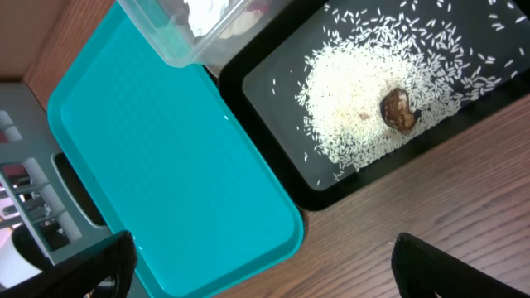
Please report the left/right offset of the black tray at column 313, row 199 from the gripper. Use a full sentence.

To line the gripper up with the black tray, it needs to move 5.7 centimetres to the right.

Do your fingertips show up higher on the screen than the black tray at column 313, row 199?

No.

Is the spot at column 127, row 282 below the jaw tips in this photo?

Yes.

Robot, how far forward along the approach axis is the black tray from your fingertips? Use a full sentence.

The along-axis distance from the fingertips to the black tray works out to 18.7 centimetres.

